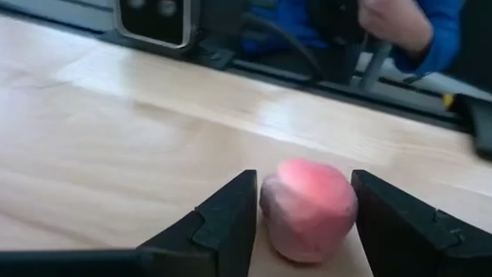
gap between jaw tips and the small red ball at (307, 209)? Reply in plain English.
About 2.1 cm.

